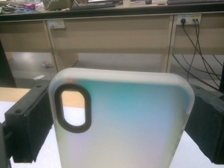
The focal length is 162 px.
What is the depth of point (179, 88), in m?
0.070
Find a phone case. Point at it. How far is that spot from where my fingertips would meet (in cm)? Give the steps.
Where the fingertips would meet: at (113, 88), depth ≈ 11.2 cm
Phone case: at (125, 120), depth ≈ 7.9 cm
Forward = object depth − fingertip depth = 7.9 − 11.2 = -3.3 cm
Right of the fingertips ≈ 0.3 cm
Down from the fingertips ≈ 1.3 cm
Straight-line distance = √(forward² + right² + down²) = √((-3.3)² + 0.3² + 1.3²) = 3.6 cm
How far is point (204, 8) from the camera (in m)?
1.155
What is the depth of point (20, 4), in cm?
182.1
